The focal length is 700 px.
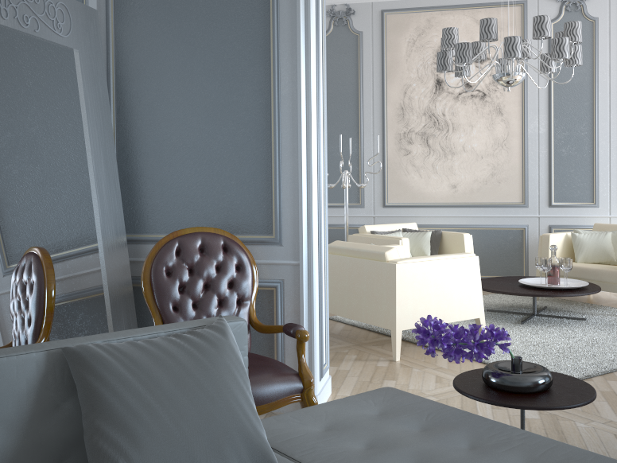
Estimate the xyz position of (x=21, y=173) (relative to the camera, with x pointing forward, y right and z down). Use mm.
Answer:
(2438, -1006, -202)

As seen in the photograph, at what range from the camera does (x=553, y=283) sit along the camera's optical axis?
5074mm

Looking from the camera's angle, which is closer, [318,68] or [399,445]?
[399,445]

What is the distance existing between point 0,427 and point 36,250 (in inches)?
44.7

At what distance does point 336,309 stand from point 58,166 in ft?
7.40

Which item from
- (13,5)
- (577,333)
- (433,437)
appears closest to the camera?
(433,437)

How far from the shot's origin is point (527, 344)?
4.32 m

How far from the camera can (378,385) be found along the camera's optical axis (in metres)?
3.55

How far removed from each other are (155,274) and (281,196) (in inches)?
25.4

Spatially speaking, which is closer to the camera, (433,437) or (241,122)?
(433,437)

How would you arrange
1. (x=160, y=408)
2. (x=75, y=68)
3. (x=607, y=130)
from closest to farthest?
(x=160, y=408)
(x=75, y=68)
(x=607, y=130)

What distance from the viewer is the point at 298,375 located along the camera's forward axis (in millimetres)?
2675

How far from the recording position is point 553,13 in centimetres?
620

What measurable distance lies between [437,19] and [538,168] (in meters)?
1.63

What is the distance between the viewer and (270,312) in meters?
3.13

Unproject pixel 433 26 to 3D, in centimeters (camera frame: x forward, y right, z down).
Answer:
(641, 115, -188)

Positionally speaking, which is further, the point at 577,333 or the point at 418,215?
the point at 418,215

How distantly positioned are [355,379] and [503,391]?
1.58 m

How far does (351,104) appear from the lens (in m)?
6.61

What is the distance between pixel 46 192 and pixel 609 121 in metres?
5.15

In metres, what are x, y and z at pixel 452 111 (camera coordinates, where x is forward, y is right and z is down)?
(6.44, 1.32, -1.09)

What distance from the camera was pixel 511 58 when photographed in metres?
4.58

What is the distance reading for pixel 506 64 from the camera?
5380 millimetres
